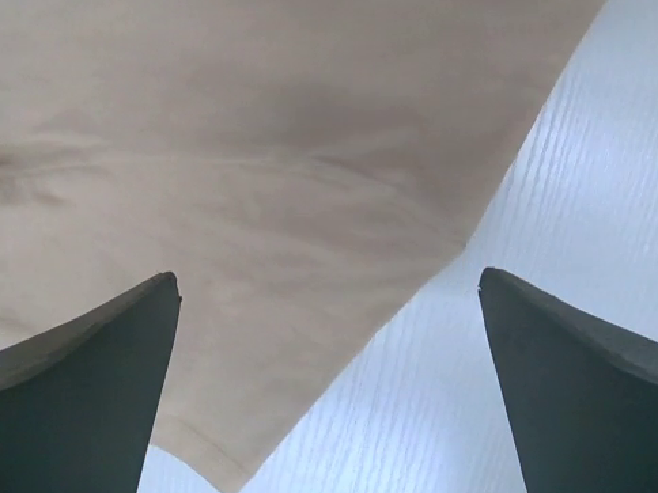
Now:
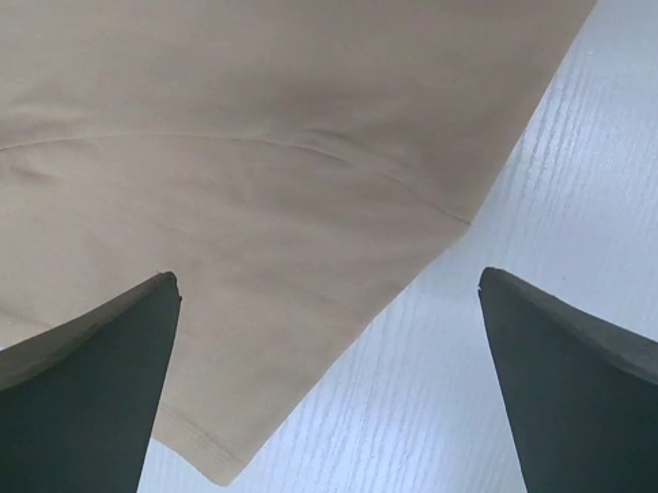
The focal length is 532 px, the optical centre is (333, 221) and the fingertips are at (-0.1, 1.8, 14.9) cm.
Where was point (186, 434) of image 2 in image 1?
[195, 445]
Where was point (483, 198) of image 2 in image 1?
[477, 222]
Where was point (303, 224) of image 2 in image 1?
[308, 245]
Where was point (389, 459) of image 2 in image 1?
[391, 469]
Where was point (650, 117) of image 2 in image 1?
[632, 145]
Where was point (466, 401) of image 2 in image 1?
[465, 410]
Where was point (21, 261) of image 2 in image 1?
[38, 280]
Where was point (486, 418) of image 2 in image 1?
[483, 427]
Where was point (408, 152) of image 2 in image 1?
[407, 178]
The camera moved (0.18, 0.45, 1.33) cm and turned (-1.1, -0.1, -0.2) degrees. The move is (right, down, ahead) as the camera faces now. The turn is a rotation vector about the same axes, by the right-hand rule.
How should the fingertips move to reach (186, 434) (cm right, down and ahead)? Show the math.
Match in image 1: (195, 445)
Lens distortion: small
Corrected for the turn = (195, 445) rotated by (1.1, 0.1, 0.2) degrees = (196, 432)
Disparity in x = 196 - 186 = 10 px
Pixels from centre = 196 - 333 = -137 px
Depth = (focal length * move right - pixels from centre * move ahead) / disparity = (532 * 0.18 - (-137) * 1.33) / 10 = (95.76 - (-182.21)) / 10 = 277.97 / 10 = 27.8 cm
Right of the camera = (x - centre x) * depth / focal length = (186 - 333) * 27.8 / 532 = -7.7 cm
Down from the camera = (y - centre y) * depth / focal length = (434 - 221) * 27.8 / 532 = 11.1 cm
Offset = (right, down, depth) - fingertips = (-7.7, 11.1, 27.8) - (-0.1, 1.8, 14.9) = (-7.6, 9.3, 12.9) cm
Between the fingers? no
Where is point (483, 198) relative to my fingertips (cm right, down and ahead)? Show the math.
Match in image 1: (477, 222)
Lens distortion: small, but the point shifts too little to triangulate reliably
Depth by eye: about 21.2 cm
Right of the camera = (x - centre x) * depth / focal length = (483 - 333) * 21.2 / 532 = 6.0 cm
Down from the camera = (y - centre y) * depth / focal length = (198 - 221) * 21.2 / 532 = -0.9 cm
Offset = (right, down, depth) - fingertips = (6.0, -0.9, 21.2) - (-0.1, 1.8, 14.9) = (6.1, -2.7, 6.3) cm
Between the fingers? no
